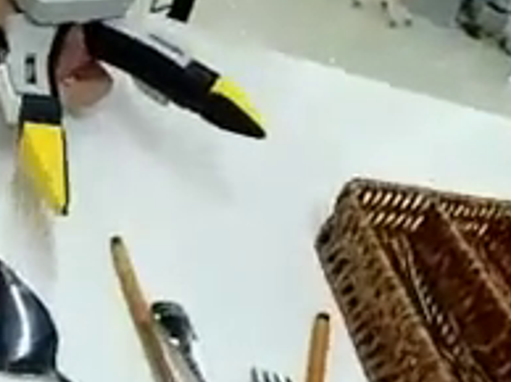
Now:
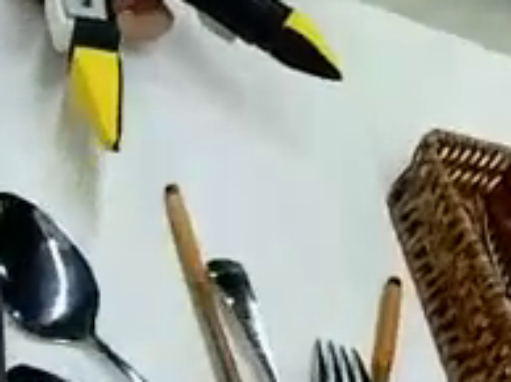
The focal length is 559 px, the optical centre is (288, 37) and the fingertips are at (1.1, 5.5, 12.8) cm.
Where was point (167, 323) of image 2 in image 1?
[119, 359]
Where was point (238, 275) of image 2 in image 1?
[179, 316]
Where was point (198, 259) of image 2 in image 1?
[143, 303]
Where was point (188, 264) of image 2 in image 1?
[134, 307]
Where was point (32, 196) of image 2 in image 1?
out of view
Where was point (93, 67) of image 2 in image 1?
[40, 139]
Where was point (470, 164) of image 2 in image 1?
[392, 207]
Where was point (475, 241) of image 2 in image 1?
[392, 276]
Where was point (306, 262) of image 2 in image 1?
[241, 302]
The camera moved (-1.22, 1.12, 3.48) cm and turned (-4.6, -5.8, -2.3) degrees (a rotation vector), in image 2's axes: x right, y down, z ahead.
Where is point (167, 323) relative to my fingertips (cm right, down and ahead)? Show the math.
Match in image 1: (119, 359)
Lens distortion: too large to triangulate
Depth ≈ 21.7 cm
Right of the camera ≈ -5.3 cm
Down from the camera ≈ 12.5 cm
From the fingertips = (right, down, depth) - fingertips = (-5.3, 12.5, 21.7) - (1.1, 5.5, 12.8) = (-6.4, 7.0, 8.9) cm
Between the fingers? no
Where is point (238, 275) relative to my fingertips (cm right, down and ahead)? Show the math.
Match in image 1: (179, 316)
Lens distortion: too large to triangulate
Depth ≈ 23.7 cm
Right of the camera ≈ -2.3 cm
Down from the camera ≈ 10.8 cm
From the fingertips = (right, down, depth) - fingertips = (-2.3, 10.8, 23.7) - (1.1, 5.5, 12.8) = (-3.4, 5.3, 10.9) cm
Between the fingers? no
